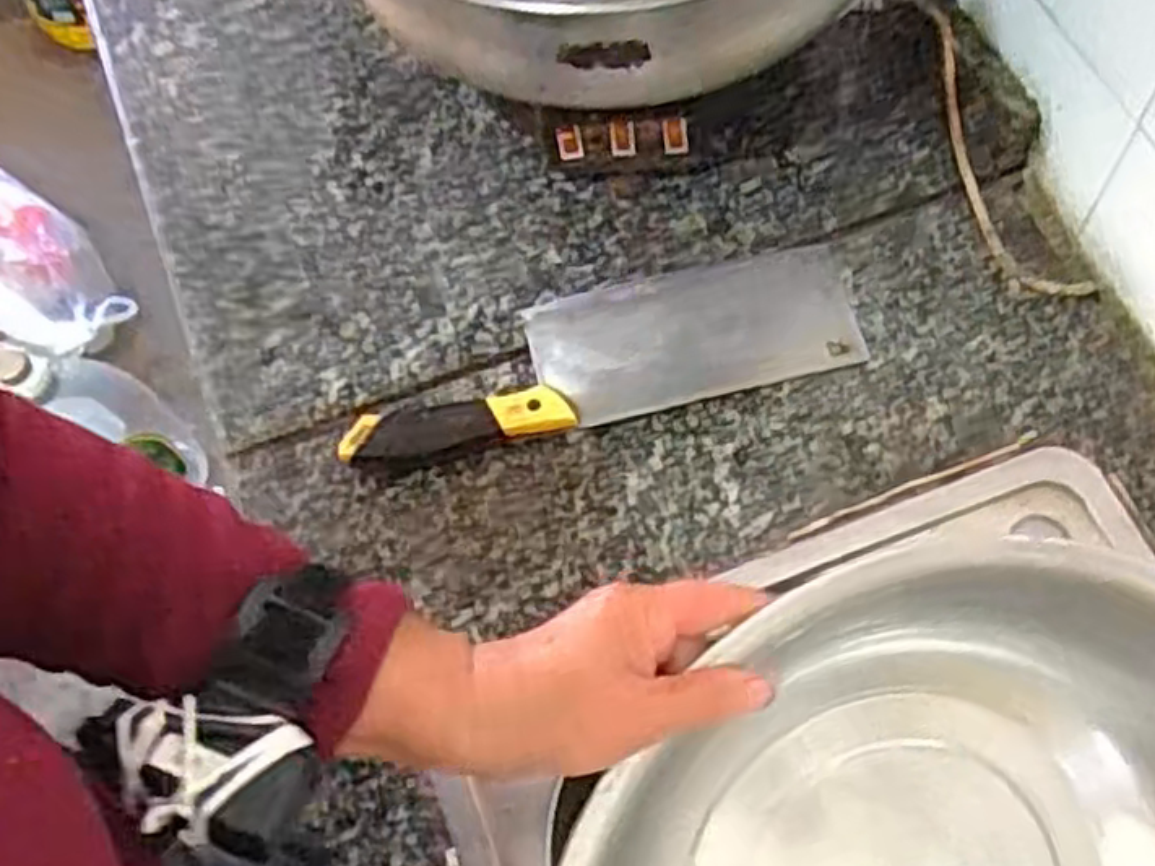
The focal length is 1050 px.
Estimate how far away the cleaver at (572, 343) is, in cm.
60.8
